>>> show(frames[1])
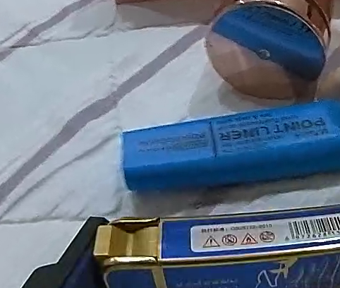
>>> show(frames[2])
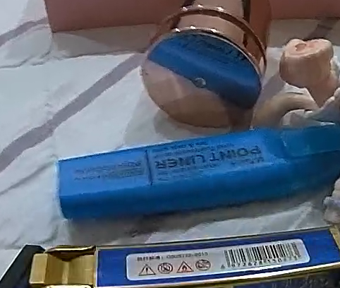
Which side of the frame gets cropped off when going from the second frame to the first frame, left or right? right
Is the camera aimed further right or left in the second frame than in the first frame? right
